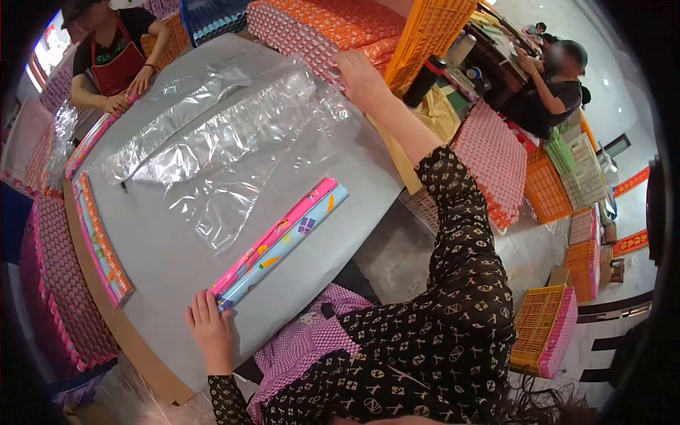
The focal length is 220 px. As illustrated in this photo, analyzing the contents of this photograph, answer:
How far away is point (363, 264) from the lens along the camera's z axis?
3.245 feet

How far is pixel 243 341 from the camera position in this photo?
15.29 inches

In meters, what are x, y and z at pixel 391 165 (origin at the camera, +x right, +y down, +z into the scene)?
(0.167, -0.124, 0.573)

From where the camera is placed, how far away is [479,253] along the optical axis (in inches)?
8.13

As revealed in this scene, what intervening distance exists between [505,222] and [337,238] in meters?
0.72

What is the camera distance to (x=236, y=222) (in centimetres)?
45.4

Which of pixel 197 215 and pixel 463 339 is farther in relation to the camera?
pixel 197 215

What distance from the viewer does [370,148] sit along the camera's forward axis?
571 mm

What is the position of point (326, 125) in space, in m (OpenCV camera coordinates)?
(-0.010, -0.231, 0.560)

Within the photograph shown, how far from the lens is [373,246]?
104.6 cm

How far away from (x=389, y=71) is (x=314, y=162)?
1.051 ft

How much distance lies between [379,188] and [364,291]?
10.53 inches

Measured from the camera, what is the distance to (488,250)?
0.21m

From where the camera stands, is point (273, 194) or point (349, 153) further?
point (349, 153)

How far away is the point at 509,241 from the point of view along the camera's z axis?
119.6 centimetres

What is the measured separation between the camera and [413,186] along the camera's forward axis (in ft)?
1.87

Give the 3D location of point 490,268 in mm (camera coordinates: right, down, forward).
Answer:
(173, 62, 183)

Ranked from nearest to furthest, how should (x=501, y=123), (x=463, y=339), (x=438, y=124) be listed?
(x=463, y=339)
(x=438, y=124)
(x=501, y=123)

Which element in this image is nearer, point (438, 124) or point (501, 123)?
point (438, 124)

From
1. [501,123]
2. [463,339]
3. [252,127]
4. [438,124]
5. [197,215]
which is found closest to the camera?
[463,339]

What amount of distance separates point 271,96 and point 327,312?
0.59 metres

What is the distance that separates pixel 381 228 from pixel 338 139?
0.65 metres

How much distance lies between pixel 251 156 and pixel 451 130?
676 millimetres
